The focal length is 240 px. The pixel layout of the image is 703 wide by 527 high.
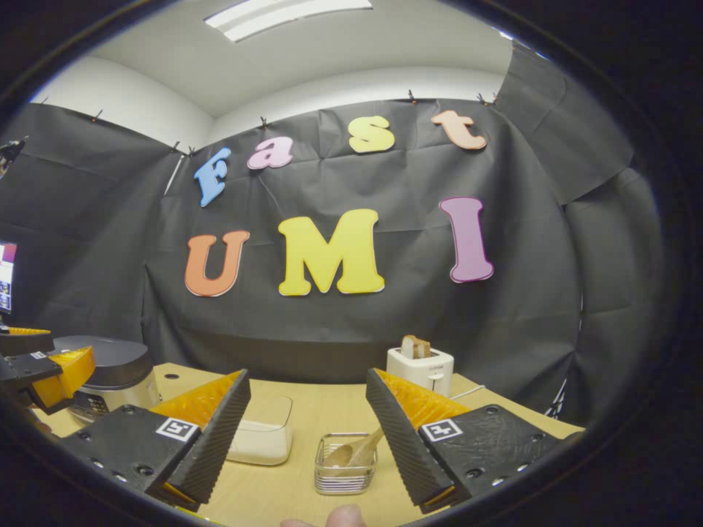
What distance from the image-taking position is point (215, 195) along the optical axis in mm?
971

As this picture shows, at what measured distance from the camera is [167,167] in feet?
3.440

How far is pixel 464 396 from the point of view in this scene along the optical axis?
1.713 ft

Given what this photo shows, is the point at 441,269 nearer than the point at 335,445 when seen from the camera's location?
No

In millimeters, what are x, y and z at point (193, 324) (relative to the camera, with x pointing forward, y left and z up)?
(763, 609, -265)

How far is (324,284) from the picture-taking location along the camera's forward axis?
750 millimetres

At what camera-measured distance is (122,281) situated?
0.713 meters

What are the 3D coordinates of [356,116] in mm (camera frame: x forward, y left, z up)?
(951, -68, 795)

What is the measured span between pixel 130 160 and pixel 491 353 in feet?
6.441

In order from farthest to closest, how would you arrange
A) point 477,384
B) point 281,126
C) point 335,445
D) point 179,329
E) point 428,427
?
point 281,126 > point 179,329 > point 477,384 > point 335,445 > point 428,427

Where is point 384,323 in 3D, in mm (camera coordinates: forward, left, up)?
(694, -102, -197)

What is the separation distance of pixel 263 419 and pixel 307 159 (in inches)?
41.38

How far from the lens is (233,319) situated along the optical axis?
753 mm

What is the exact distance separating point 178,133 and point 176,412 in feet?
8.207

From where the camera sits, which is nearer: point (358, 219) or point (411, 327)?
point (411, 327)

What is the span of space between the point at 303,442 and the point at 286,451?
0.083m

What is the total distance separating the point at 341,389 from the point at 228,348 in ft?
1.419

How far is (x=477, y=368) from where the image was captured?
64.7 cm

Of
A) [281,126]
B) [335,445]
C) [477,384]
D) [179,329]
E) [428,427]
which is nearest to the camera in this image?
[428,427]

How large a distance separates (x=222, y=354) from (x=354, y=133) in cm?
115.4

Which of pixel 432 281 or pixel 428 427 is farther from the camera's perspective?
pixel 432 281

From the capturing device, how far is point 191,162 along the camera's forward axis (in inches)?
43.70

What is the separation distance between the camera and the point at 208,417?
0.068 meters
